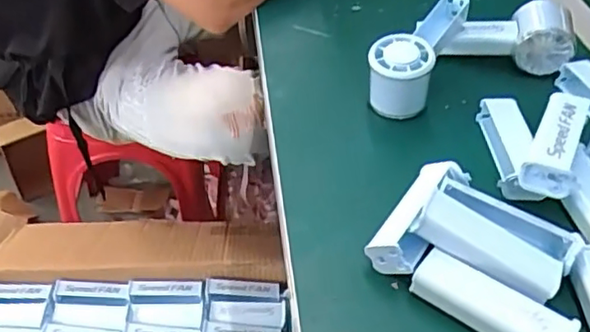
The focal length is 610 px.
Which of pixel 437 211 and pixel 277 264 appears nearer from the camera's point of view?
pixel 437 211

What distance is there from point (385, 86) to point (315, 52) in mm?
138

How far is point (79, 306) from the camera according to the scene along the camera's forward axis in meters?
0.819

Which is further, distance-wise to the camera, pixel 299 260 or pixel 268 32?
pixel 268 32

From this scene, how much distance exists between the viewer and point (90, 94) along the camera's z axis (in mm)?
922

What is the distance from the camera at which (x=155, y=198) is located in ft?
4.871

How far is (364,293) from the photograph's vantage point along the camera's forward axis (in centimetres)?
45.5

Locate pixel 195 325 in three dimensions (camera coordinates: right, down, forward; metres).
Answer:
(-0.132, 0.212, 0.804)

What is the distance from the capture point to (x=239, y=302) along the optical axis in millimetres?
836

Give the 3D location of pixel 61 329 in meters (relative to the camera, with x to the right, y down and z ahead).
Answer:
(-0.311, 0.217, 0.793)

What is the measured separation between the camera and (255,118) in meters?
0.718

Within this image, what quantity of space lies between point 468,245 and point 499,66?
0.282 m

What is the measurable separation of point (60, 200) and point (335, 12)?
27.93 inches

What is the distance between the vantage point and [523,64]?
64.2 centimetres

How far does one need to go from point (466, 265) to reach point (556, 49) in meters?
0.295

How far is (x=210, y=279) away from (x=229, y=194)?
22.90 inches

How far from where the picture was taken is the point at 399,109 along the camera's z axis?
59.4 cm

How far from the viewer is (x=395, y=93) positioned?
22.68 inches

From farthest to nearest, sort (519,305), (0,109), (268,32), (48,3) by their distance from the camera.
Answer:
(0,109), (48,3), (268,32), (519,305)

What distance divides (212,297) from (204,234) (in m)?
0.164

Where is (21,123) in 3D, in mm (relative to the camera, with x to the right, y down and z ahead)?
(-593, -91, 1283)

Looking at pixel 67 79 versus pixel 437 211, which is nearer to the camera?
pixel 437 211

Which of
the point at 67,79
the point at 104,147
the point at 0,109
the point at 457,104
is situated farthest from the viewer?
the point at 0,109
